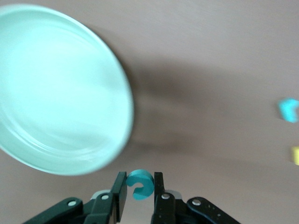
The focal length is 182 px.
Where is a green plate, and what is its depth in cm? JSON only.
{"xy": [56, 88], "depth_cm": 21.9}
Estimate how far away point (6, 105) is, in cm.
22.7
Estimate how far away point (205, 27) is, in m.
0.19
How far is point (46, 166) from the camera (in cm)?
24.1
